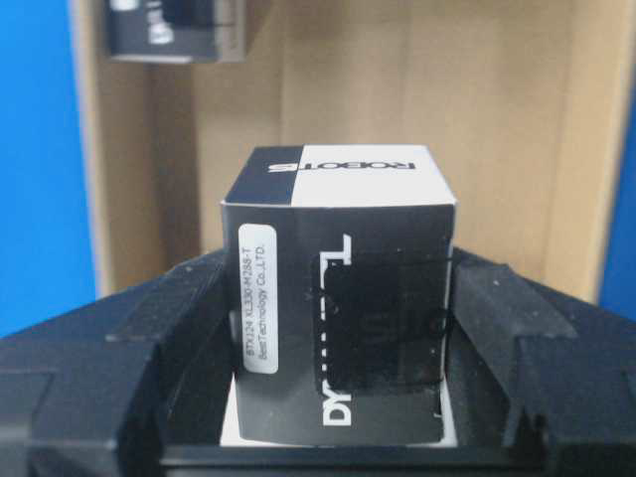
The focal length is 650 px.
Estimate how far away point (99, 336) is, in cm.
9.4
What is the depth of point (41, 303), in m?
0.370
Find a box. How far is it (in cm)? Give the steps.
Position in the image: (339, 233)
Edges: (229, 295), (447, 295)
Span in pixels = 447 - 229 = 218 px
Real span ≈ 4.5 cm
Depth = focal length * real span / span in pixels = 650 * 4.5 / 218 = 13.4 cm
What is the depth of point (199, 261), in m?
0.135
